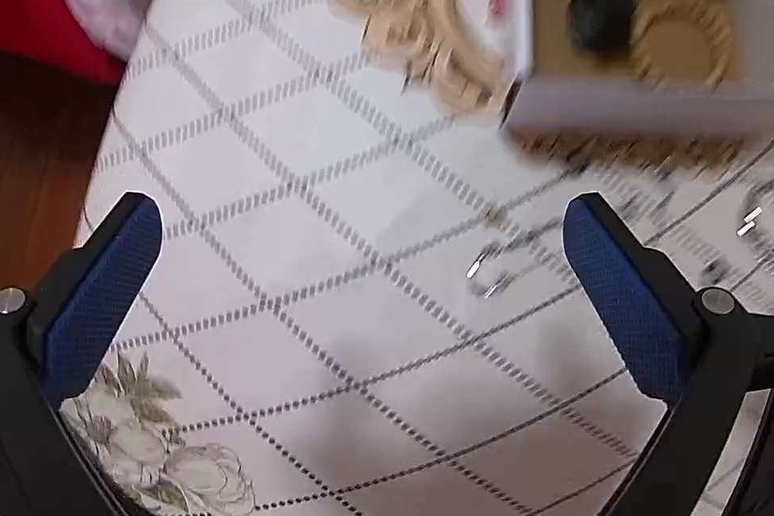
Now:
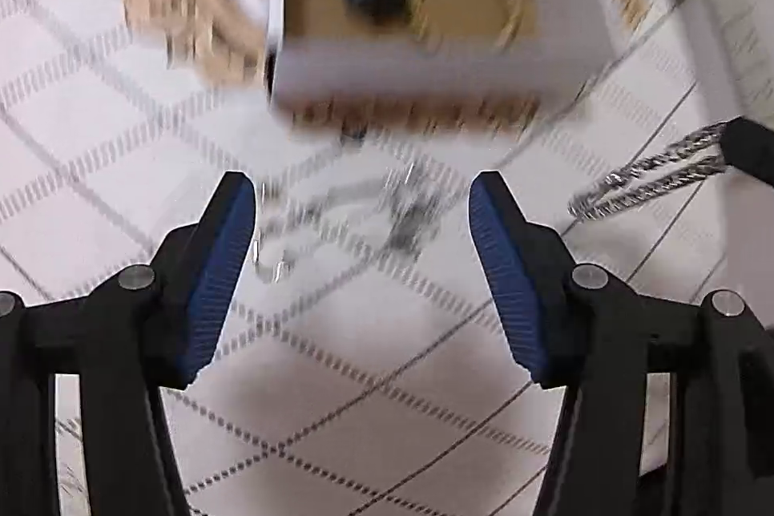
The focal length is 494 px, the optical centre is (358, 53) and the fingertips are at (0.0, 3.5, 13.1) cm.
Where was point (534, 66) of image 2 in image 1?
[742, 106]
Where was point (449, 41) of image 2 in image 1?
[665, 80]
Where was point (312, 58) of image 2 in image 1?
[547, 92]
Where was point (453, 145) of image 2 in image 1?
[663, 181]
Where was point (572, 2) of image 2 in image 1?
out of view
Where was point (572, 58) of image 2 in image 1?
out of view
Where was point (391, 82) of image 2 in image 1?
[615, 117]
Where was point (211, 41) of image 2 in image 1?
[447, 69]
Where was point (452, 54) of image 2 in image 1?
[668, 93]
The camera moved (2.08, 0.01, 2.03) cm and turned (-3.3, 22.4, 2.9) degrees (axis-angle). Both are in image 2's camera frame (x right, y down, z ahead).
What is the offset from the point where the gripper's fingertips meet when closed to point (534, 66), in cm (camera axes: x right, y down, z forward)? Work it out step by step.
In image 1: (742, 106)
Lens distortion: too large to triangulate
Estimated depth ≈ 23.8 cm
Right of the camera ≈ 8.9 cm
Down from the camera ≈ 0.6 cm
From the fingertips = (right, down, depth) - fingertips = (8.9, 0.6, 23.8) - (0.0, 3.5, 13.1) = (8.9, -2.9, 10.7) cm
Between the fingers? no
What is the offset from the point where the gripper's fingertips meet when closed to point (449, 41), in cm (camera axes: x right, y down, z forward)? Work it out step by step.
In image 1: (665, 80)
Lens distortion: too large to triangulate
Estimated depth ≈ 29.4 cm
Right of the camera = (x - centre x) × depth / focal length = (449 - 358) × 29.4 / 494 = 5.4 cm
Down from the camera = (y - centre y) × depth / focal length = (41 - 53) × 29.4 / 494 = -0.7 cm
From the fingertips = (right, down, depth) - fingertips = (5.4, -0.7, 29.4) - (0.0, 3.5, 13.1) = (5.4, -4.2, 16.3) cm
Between the fingers? no
